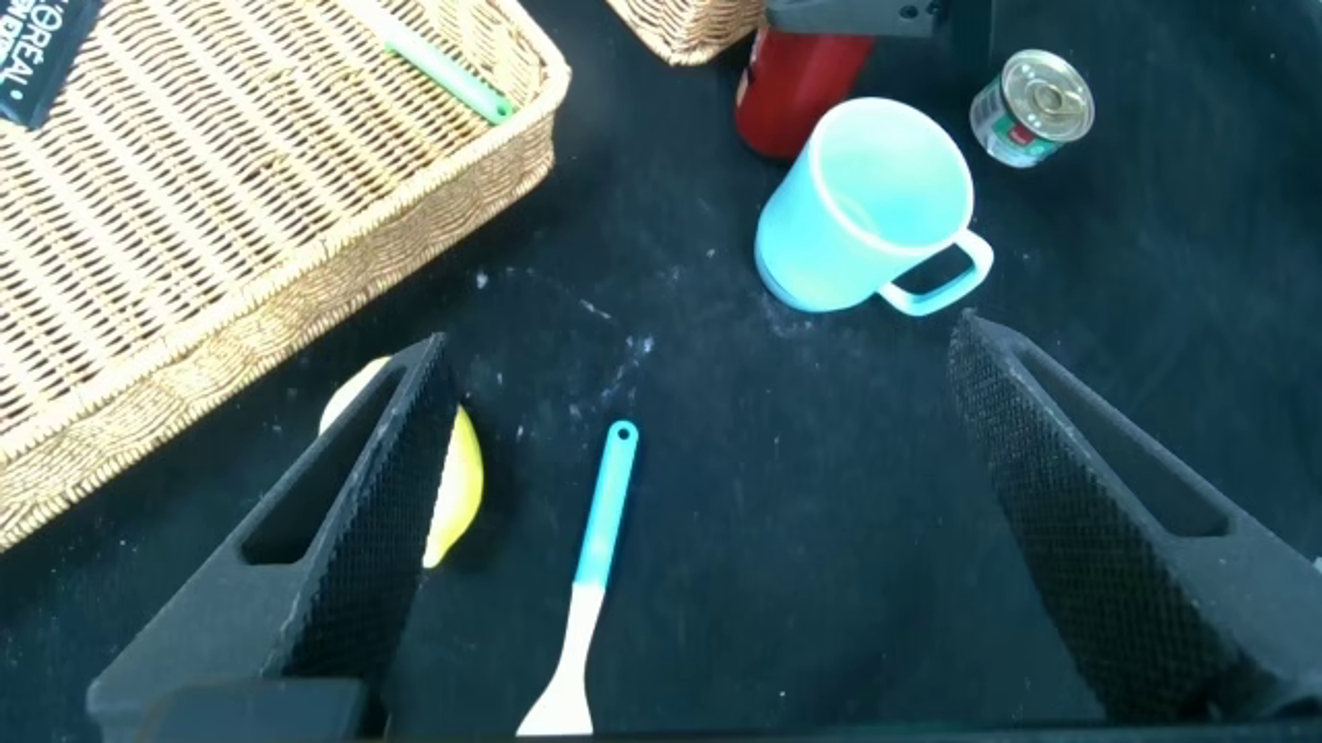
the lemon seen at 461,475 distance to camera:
26.8 centimetres
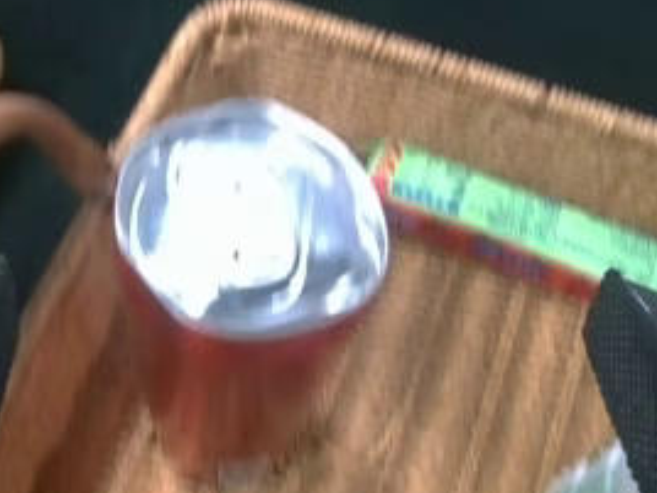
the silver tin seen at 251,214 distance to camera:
15.9 centimetres
